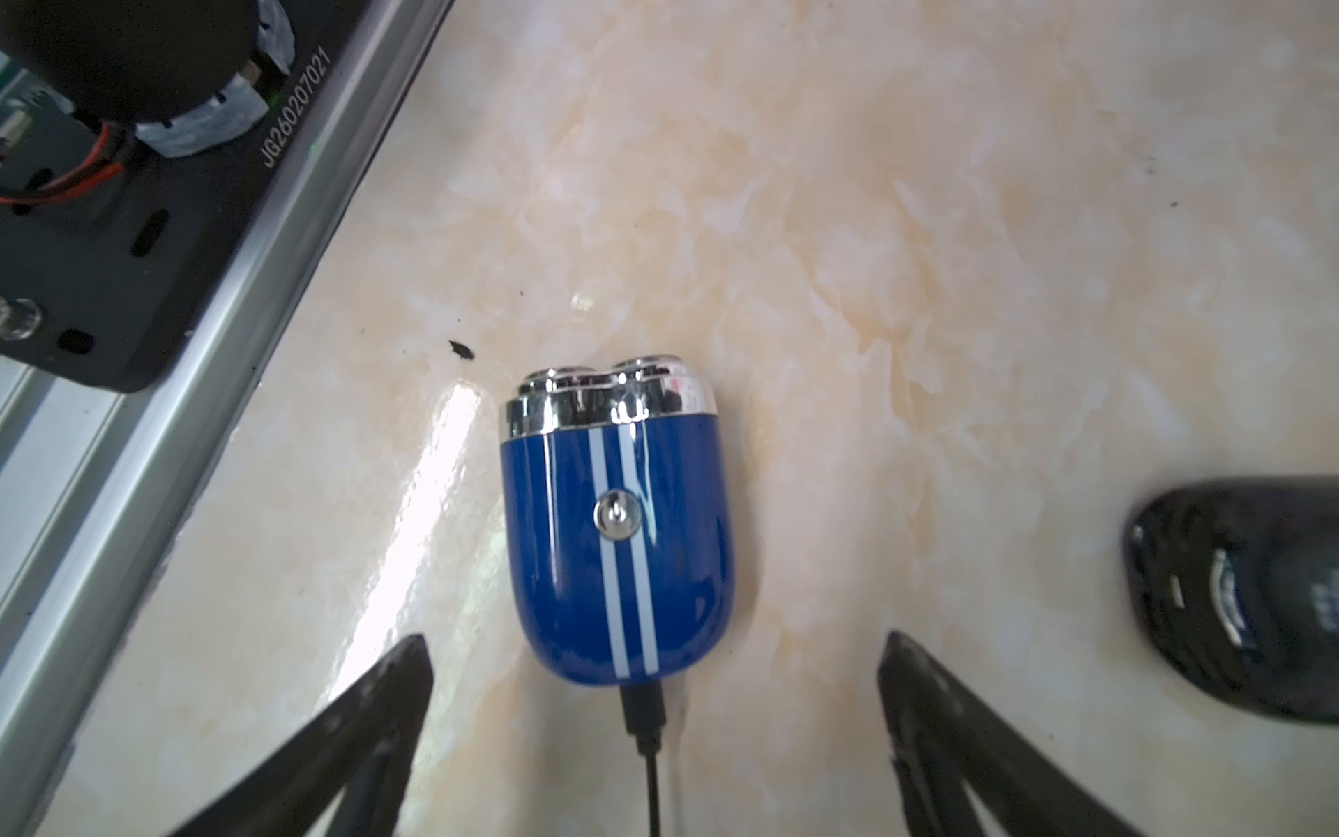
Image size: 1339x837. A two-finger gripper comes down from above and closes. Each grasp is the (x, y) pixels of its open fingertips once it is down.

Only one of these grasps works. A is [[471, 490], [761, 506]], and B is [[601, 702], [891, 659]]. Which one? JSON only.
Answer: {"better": "A", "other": "slips"}

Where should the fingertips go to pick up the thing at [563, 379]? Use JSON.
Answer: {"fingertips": [[481, 536], [758, 490]]}

